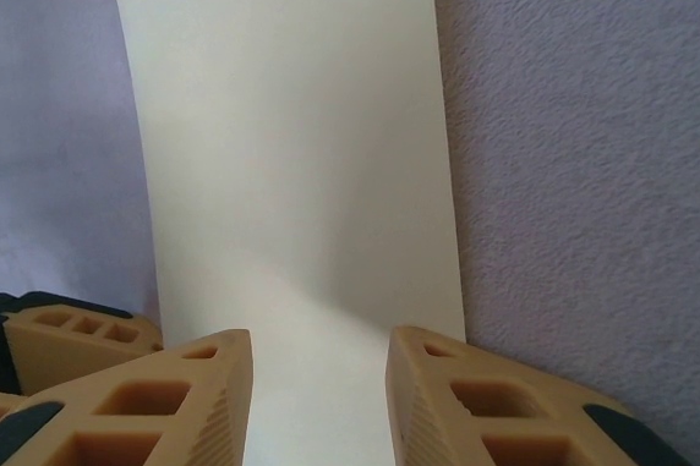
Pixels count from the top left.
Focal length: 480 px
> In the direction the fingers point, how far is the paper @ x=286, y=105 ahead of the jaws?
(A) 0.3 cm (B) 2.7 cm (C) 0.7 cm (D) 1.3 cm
B
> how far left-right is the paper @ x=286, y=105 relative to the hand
Left by 0.8 cm.
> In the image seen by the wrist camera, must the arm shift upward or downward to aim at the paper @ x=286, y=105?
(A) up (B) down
A
